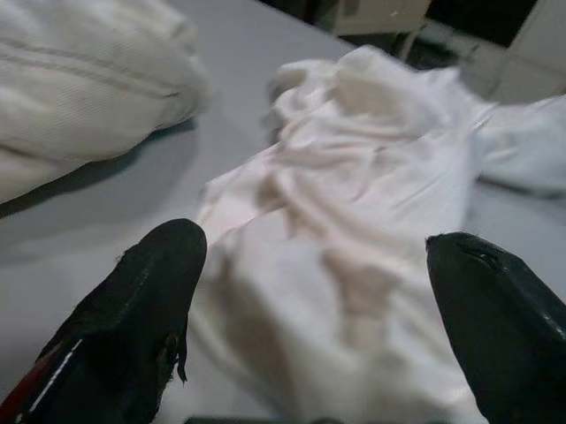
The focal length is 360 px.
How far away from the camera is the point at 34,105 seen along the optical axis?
0.145 meters

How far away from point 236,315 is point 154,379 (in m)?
0.074

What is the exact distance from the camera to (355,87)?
0.245m

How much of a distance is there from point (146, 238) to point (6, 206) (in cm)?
13.3

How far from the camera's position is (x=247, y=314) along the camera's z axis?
0.141 meters

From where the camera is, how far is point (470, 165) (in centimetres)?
22.5

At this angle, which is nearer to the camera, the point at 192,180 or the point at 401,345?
the point at 401,345

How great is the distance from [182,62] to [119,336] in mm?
160

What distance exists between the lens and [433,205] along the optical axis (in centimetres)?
19.4

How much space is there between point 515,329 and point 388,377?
6.7 cm

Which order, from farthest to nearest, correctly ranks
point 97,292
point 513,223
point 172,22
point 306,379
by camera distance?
point 513,223 → point 172,22 → point 306,379 → point 97,292

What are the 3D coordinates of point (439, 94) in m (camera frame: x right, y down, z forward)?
(0.118, -0.093, 0.268)

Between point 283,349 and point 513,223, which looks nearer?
point 283,349

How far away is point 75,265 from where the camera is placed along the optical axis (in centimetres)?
15.6

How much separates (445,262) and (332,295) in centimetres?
6.0

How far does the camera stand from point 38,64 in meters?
0.147

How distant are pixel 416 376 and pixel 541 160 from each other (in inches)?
9.09

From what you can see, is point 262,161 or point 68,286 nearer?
point 68,286

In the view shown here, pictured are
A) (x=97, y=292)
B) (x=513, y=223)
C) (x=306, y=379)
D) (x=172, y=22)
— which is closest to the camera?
(x=97, y=292)

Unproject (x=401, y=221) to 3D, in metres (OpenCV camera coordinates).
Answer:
(0.060, 0.003, 0.182)

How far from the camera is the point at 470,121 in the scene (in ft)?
0.949

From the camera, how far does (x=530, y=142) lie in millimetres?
269

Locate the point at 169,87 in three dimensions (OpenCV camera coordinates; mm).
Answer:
(-60, -67, 183)
